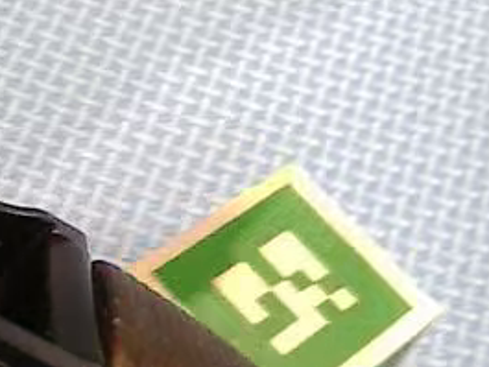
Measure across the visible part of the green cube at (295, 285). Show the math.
Real size ≈ 3.4 cm
Edge pixels: (210, 217), (396, 366)
Size in the image = √((396 - 210)² + (366 - 217)²) = 238 px
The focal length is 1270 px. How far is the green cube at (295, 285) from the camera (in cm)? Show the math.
Distance = focal length · real size / size in the image = 1270 · 3.4 / 238 = 18.1 cm
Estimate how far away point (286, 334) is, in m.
0.166
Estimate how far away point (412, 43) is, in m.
0.254
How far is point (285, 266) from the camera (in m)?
0.174
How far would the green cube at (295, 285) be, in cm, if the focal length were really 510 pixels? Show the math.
Distance = focal length · real size / size in the image = 510 · 3.4 / 238 = 7.3 cm
